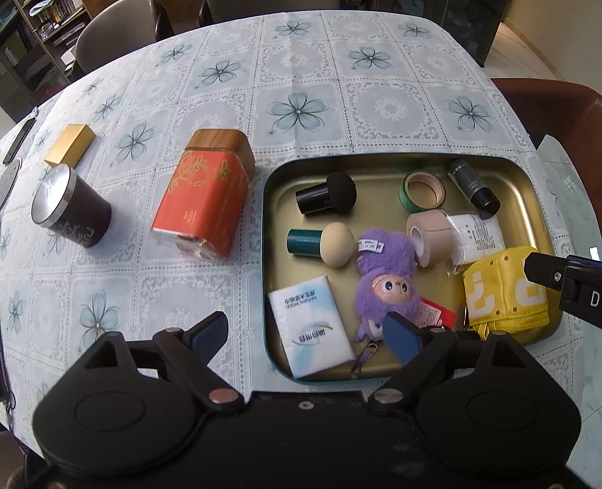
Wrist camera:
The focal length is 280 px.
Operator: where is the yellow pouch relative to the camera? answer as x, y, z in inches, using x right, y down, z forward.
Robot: (6.0, 1.4, 7.3)
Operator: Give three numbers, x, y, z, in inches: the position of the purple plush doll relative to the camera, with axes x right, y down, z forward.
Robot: (2.5, 1.0, 8.5)
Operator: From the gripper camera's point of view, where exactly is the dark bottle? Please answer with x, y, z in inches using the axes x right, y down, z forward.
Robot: (6.5, -2.3, 9.4)
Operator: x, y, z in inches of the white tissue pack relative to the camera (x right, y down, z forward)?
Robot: (0.0, 2.3, 8.5)
